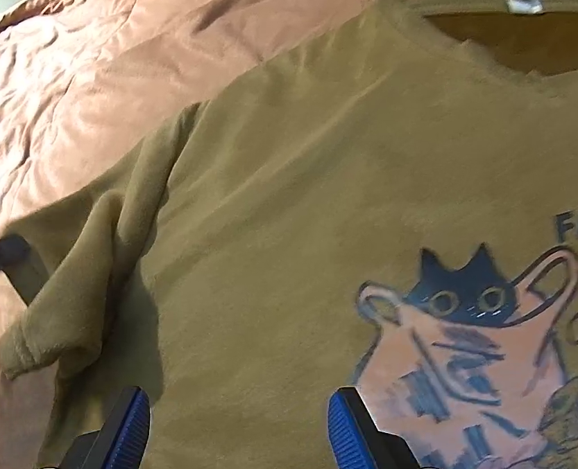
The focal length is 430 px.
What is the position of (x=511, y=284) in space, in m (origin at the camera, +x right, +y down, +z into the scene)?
(0.101, 0.020, 0.180)

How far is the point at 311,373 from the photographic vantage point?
20.1 centimetres

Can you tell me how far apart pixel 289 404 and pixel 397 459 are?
0.408 ft

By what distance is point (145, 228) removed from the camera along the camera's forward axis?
11.73 inches

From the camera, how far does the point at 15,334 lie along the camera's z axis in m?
0.225

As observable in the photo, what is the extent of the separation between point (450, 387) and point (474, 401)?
12mm

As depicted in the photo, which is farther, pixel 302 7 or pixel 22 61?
pixel 22 61

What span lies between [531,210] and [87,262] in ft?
0.832

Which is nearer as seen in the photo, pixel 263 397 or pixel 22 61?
pixel 263 397

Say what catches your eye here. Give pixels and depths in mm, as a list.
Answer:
- mustard T-shirt (313, 201): 255 mm

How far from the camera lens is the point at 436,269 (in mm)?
200

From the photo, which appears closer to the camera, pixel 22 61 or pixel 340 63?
pixel 340 63

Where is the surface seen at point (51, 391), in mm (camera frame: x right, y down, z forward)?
(-170, 111, 267)

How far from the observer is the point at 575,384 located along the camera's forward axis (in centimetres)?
14.3

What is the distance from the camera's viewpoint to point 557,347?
15.5 centimetres

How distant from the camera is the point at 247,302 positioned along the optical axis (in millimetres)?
239

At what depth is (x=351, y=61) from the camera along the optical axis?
30.8cm

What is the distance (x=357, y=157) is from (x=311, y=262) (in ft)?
0.238
